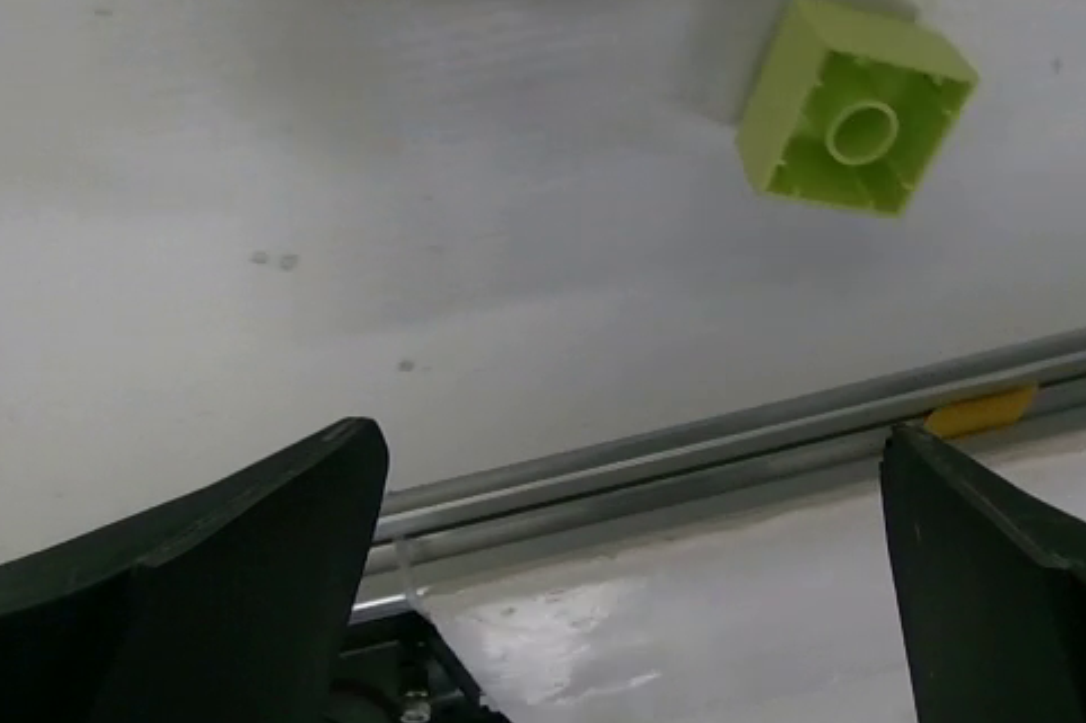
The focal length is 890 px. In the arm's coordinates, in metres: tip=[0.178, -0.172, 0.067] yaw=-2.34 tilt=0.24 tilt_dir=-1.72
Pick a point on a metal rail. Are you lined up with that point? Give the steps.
Metal rail: pixel (834, 415)
Spot straight below the gripper: (575, 237)
Error right in the picture: about 0.070 m
Error up in the picture: about -0.073 m
Picture right, in the arm's axes = (cos(yaw), sin(yaw)) = (cos(-2.34), sin(-2.34)) = (-0.696, -0.718)
Picture up, in the arm's axes = (-sin(yaw), cos(yaw)) = (0.718, -0.696)
Move = error right * picture right + error up * picture up = 0.070 * (-0.696, -0.718) + (-0.073) * (0.718, -0.696) = (-0.101, 0.001) m
Target = tip + move = (0.178, -0.172) + (-0.101, 0.001) = (0.077, -0.171) m
Distance to move = sqrt((-0.101)^2 + 0.001^2) = 0.101 m
Lined up (within 0.02 m)? 0.101 >= 0.02, so no
